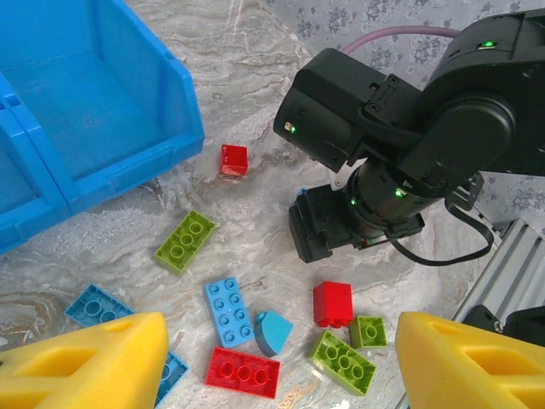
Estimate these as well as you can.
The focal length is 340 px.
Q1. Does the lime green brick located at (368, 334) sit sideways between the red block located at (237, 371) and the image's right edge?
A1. yes

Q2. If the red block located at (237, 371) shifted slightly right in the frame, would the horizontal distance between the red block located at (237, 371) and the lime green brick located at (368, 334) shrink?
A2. yes

